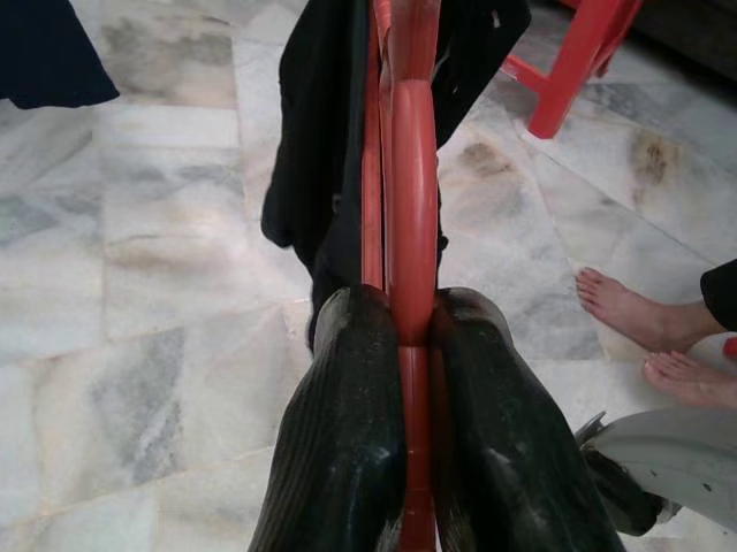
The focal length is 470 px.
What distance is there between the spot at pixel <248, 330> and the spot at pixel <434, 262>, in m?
That's roughly 0.781 metres.
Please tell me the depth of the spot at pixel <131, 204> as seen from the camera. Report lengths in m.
It's roughly 0.906 metres from the lens.
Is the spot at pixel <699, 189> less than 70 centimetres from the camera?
No
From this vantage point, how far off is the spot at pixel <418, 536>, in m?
0.076 metres from the camera.
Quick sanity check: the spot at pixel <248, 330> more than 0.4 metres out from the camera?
Yes
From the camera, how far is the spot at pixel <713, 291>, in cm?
Depth: 75.1 centimetres.
